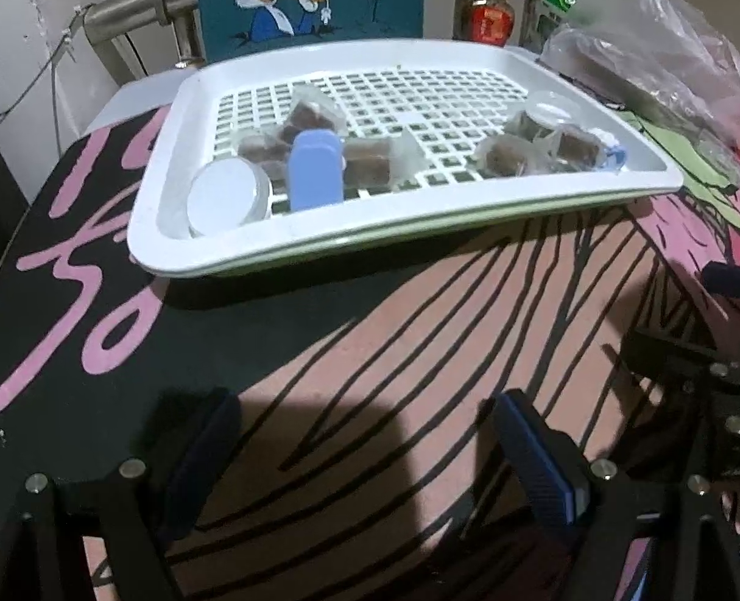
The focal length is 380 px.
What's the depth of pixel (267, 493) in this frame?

Maybe 10.4 cm.

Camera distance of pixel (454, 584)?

Approximately 8.6 cm.

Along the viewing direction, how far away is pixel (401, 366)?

Depth: 13.4 cm.

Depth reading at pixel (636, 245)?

Estimated at 17.7 cm.

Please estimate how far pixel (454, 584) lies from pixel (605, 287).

About 14.5 cm.

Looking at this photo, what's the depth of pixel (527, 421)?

The camera is 9.3 cm from pixel (527, 421).

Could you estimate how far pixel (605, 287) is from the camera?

Maybe 15.6 cm.

